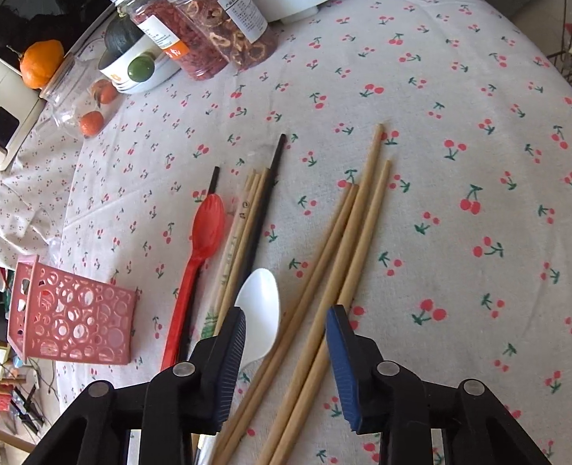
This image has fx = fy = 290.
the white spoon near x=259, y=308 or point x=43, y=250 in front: The white spoon near x=259, y=308.
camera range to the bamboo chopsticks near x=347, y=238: 0.16 m.
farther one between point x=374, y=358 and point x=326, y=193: Point x=326, y=193.
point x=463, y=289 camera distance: 0.13 m.
